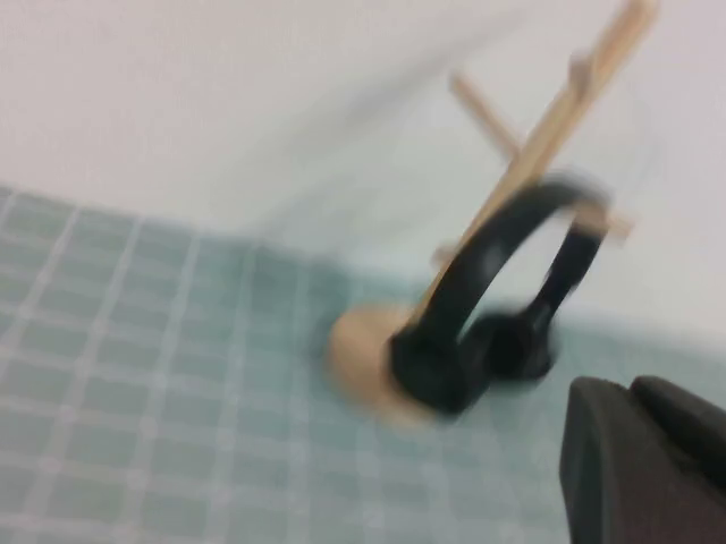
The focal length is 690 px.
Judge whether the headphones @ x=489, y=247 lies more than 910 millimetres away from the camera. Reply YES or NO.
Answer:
NO
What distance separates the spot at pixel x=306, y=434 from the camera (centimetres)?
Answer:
48 centimetres
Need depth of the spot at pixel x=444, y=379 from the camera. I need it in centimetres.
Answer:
45 centimetres
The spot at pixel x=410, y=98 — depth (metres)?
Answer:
0.55 metres
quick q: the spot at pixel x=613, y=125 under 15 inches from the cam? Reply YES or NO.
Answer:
NO
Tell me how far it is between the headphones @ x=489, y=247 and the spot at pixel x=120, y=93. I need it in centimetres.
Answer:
32 centimetres
